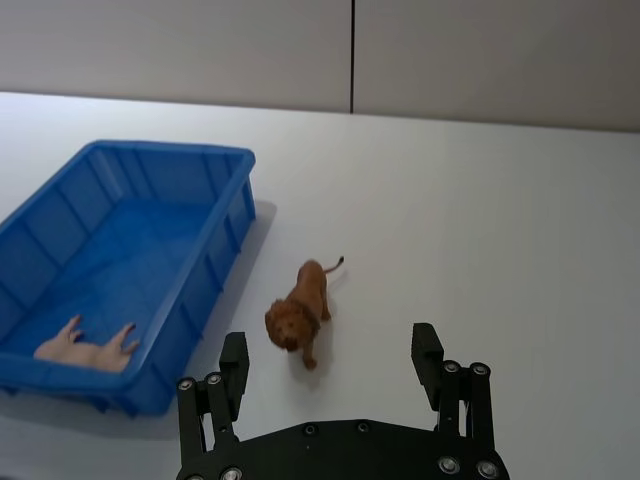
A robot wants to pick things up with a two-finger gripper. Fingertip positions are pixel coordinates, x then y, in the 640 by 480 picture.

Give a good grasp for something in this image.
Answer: [[256, 299], [357, 322]]

